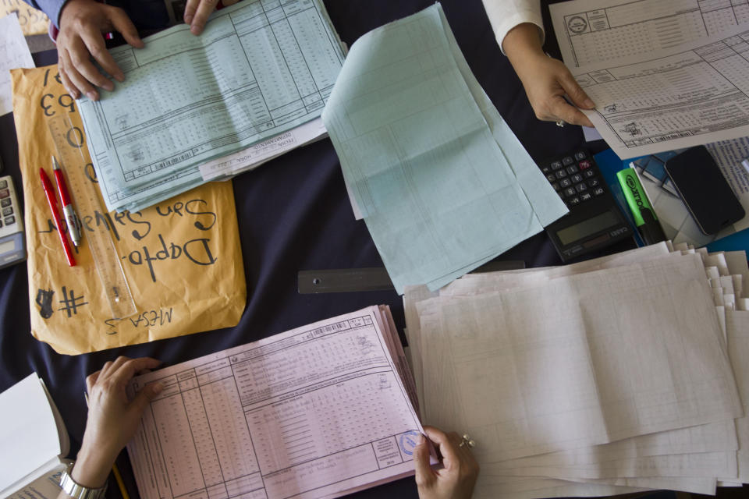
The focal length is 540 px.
the black calculator at (583, 207) depth value (inches)	29.4
camera depth of the black smartphone (inches)	28.7
distance from camera to the green highlighter marker (inches)	29.0
viewer distance to the red ballpoint pen at (56, 215) (inches)	31.1
true distance the transparent plastic ruler at (90, 207) to the red ballpoint pen at (56, 215) (inches)	1.9
distance camera to the yellow manila envelope at (144, 241) (inches)	30.8
